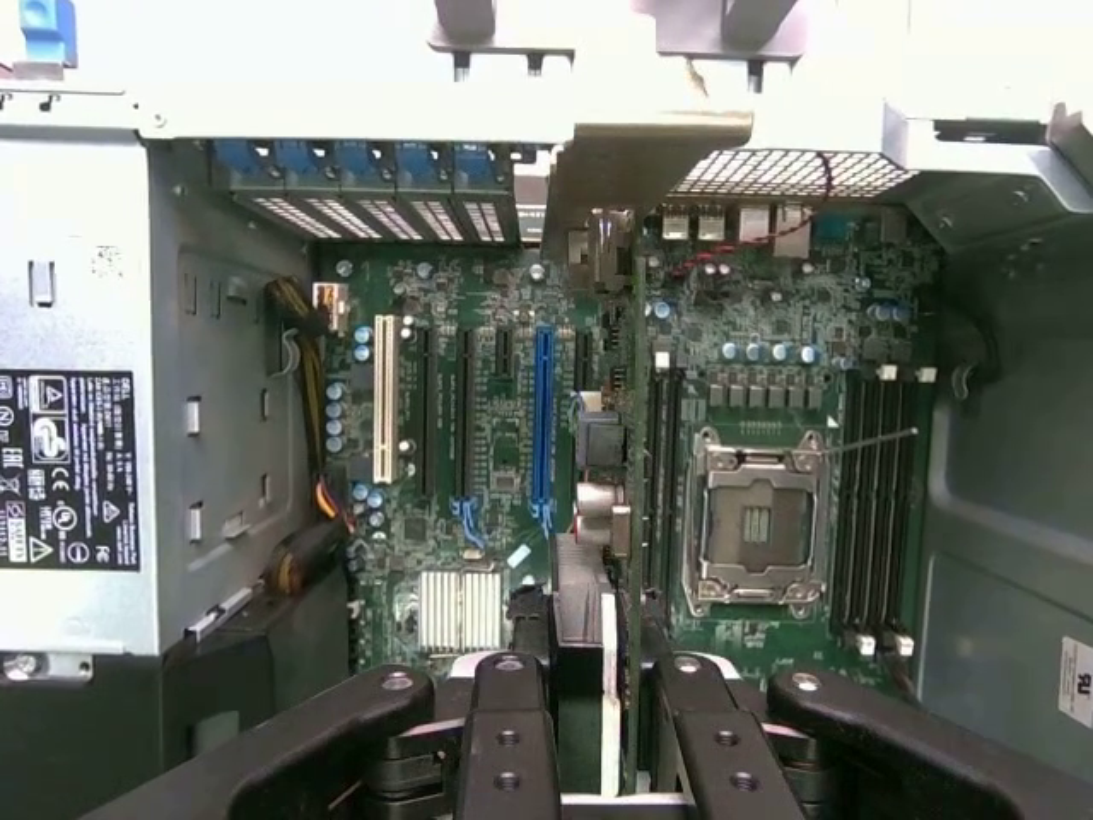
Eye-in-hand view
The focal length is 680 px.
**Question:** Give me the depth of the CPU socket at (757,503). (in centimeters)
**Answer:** approximately 35.7 cm

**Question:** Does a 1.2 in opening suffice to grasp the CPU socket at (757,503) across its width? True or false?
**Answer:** false

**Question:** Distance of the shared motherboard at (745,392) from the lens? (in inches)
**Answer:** approximately 13.9 in

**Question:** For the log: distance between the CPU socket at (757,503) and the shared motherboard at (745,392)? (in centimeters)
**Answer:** approximately 5.9 cm

